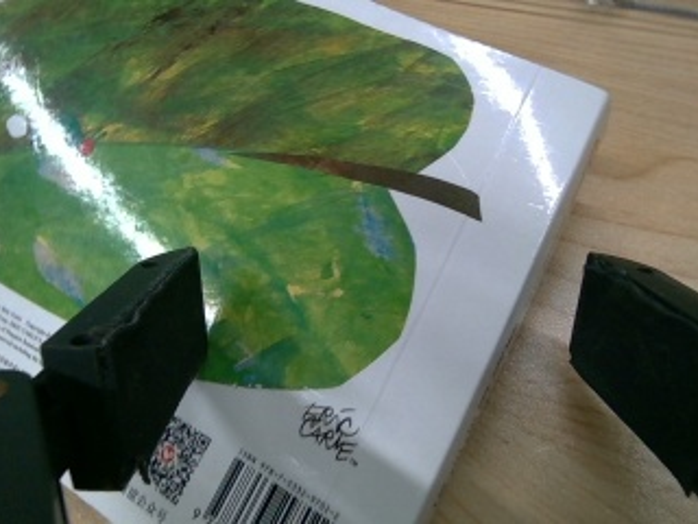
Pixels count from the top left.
How far would I have to move to get from the spot at column 112, row 446 to the spot at column 284, row 418 in a straight line in inches?
about 1.3in

distance from camera to the spot at column 631, row 271 in inches?
about 3.0in

What's the length of the vector from the spot at column 306, row 300 to the spot at column 566, row 77 in inches?
about 3.2in

Find the depth of the spot at column 566, row 77. Answer in inches.
about 4.4in

Is the spot at column 112, row 446 farther from the camera than the spot at column 284, row 418, or is it the other way around?
the spot at column 284, row 418

how far is it the spot at column 594, row 472 to the spot at column 548, row 418
Answer in inches.
about 0.5in

